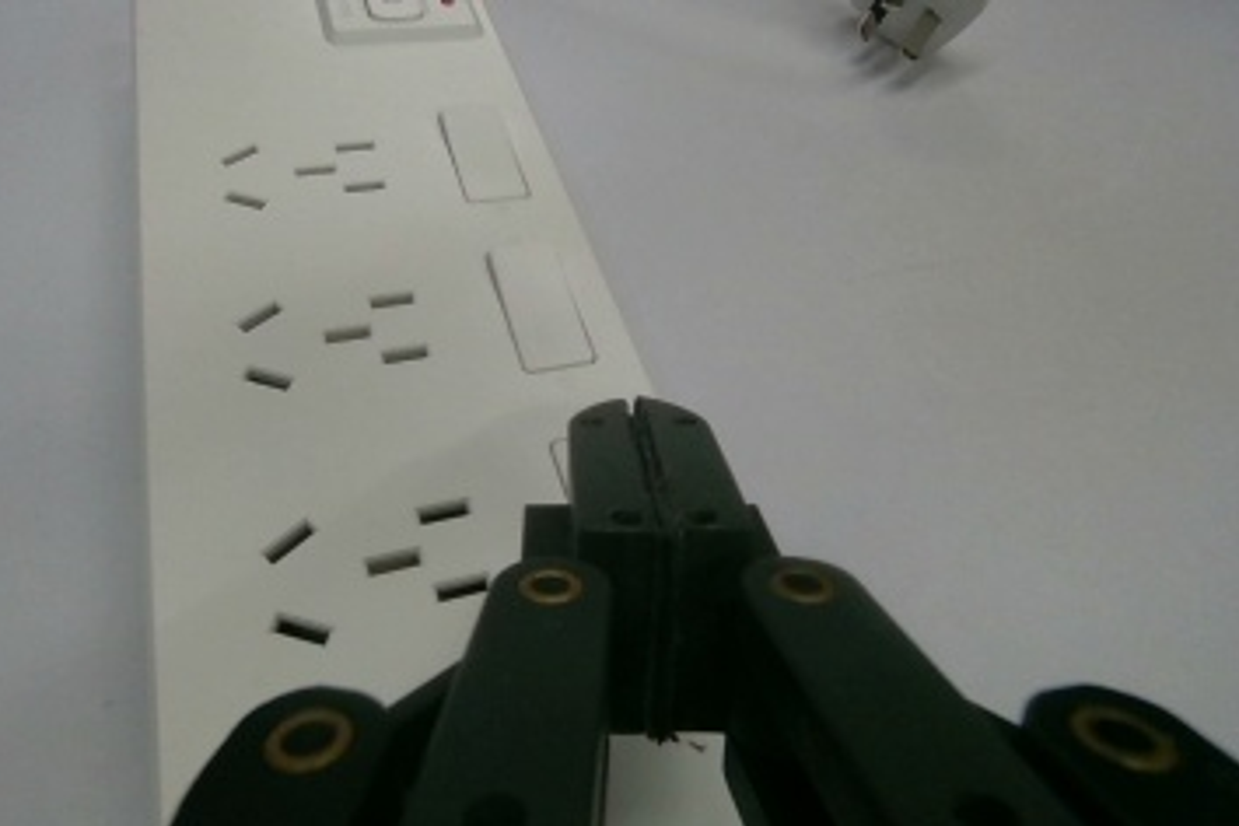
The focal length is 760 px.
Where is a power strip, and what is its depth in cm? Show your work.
Pixel: (386, 330)
Opposite edges: (150, 407), (636, 394)
Span in pixels = √((636 - 150)² + (407 - 394)²) = 486 px
True span ≈ 8.1 cm
Distance = focal length × true span / span in pixels = 760 × 8.1 / 486 = 12.7 cm
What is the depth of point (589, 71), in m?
0.23
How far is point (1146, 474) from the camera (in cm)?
17.2
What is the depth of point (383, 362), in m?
0.13
